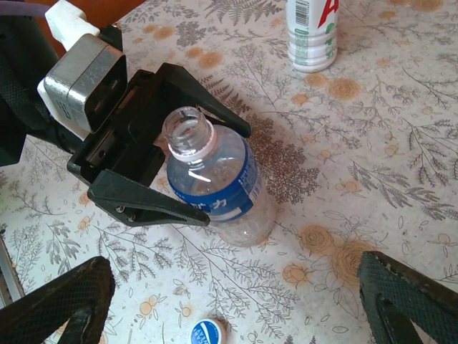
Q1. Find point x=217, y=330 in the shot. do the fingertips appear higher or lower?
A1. Higher.

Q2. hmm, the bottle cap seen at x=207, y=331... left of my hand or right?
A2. Left.

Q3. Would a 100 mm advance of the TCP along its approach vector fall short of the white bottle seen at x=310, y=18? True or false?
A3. True.

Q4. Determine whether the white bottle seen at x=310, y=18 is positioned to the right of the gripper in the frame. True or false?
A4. True.

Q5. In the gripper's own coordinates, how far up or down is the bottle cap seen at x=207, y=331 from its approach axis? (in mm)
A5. 151 mm down.

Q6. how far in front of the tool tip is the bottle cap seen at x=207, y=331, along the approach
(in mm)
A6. 77 mm.

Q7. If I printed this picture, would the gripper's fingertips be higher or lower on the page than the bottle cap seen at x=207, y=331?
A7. Higher.

